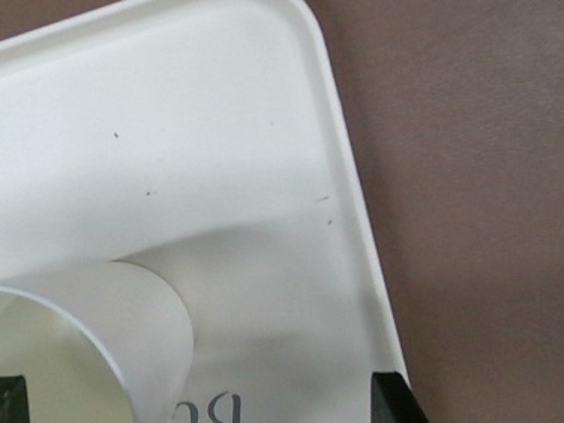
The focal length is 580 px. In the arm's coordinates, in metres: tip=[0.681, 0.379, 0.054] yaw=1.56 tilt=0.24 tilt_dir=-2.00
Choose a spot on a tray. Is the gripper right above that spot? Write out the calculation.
Tray: at (159, 131)
Where the gripper would land: (237, 331)
Offset right in the picture ≈ -0.029 m
Offset up in the picture ≈ 0.074 m
Picture right, in the arm's axes = (cos(yaw), sin(yaw)) = (cos(1.56), sin(1.56)) = (0.011, 1.000)
Picture up, in the arm's axes = (-sin(yaw), cos(yaw)) = (-1.000, 0.011)
Move = offset right × picture right + offset up × picture up = -0.029 × (0.011, 1.000) + 0.074 × (-1.000, 0.011) = (-0.074, -0.028) m
Goal = tip + move = (0.681, 0.379) + (-0.074, -0.028) = (0.607, 0.351) m
Length of the move = √((-0.074)² + (-0.028)²) = 0.079 m
Lined up (within 0.02 m)? 0.079 ≥ 0.02, so no
